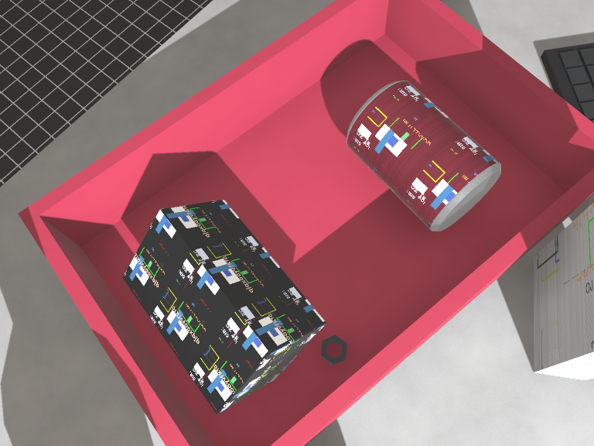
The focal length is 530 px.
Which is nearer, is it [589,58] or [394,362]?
[394,362]

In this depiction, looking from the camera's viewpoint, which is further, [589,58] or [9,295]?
[589,58]

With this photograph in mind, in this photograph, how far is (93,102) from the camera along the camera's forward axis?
1.527m

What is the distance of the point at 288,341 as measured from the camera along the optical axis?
34.2 centimetres

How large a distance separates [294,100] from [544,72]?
24.2cm

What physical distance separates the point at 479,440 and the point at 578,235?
166mm

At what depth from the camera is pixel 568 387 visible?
1.312 feet

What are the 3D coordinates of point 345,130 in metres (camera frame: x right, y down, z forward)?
(0.045, -0.086, 0.494)

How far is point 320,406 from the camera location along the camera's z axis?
0.335 m

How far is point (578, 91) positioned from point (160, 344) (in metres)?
0.428

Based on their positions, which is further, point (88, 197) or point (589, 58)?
point (589, 58)

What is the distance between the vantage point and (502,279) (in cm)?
43.5

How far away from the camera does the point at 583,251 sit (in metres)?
0.343

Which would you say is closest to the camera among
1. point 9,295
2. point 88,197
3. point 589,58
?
point 88,197

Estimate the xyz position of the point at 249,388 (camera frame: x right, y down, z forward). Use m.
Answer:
(-0.033, 0.114, 0.367)

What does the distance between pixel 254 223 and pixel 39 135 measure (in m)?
1.266

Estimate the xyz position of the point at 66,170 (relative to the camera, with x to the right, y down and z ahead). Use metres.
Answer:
(-0.218, -0.049, 0.501)

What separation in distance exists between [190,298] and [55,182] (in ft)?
0.732

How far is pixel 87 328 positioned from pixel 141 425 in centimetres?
9.2

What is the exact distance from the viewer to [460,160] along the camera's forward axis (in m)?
0.392

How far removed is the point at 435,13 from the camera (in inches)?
17.76

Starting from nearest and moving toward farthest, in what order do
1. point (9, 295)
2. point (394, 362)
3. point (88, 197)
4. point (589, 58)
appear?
point (394, 362), point (88, 197), point (9, 295), point (589, 58)

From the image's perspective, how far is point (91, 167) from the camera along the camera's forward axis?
0.413m
